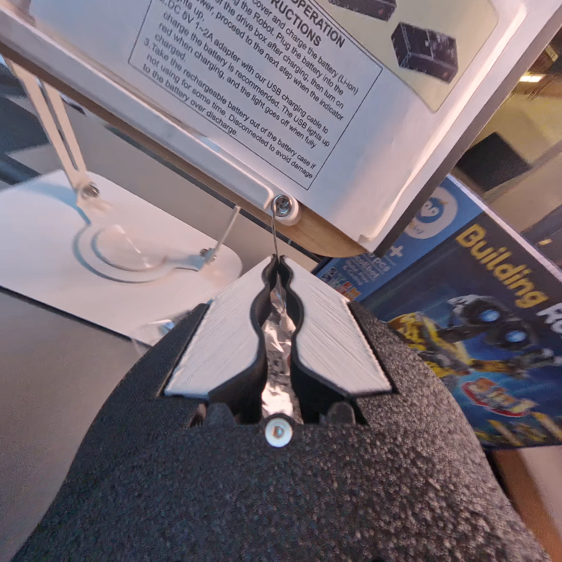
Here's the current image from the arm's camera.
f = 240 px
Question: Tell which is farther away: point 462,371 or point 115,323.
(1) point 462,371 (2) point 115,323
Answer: (1)

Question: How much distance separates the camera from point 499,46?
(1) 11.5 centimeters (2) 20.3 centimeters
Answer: (1)

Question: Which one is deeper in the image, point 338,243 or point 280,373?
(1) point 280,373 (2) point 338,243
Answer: (1)

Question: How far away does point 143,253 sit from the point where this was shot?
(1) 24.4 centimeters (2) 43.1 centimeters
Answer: (1)

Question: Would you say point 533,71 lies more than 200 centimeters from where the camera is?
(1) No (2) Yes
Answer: (2)

